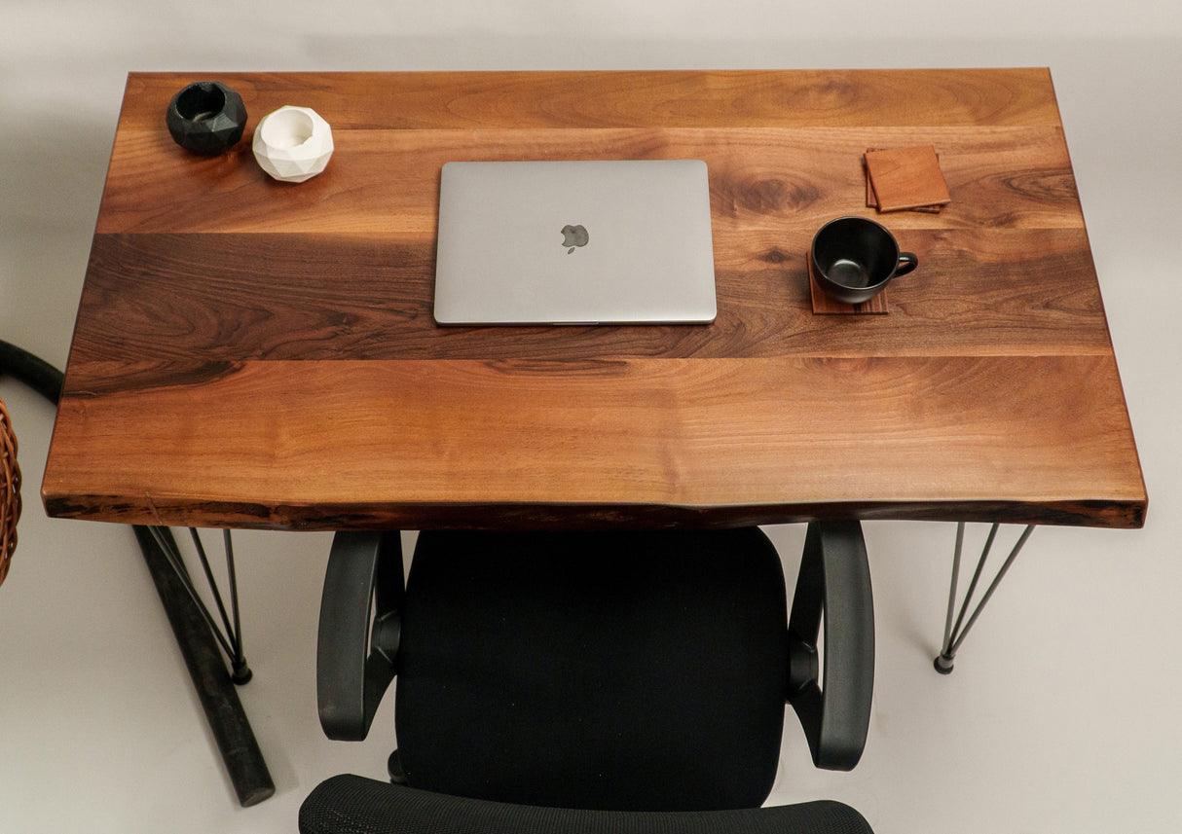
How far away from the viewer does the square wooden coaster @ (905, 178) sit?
Around 1.6m
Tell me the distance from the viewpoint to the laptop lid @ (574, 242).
Around 1.5m
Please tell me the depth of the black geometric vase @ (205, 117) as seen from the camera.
Around 1.6m
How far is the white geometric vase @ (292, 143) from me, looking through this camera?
Around 1.6m
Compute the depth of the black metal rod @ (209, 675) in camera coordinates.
Around 1.9m
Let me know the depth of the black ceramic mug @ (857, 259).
Around 1.5m
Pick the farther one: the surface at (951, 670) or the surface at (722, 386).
The surface at (951, 670)
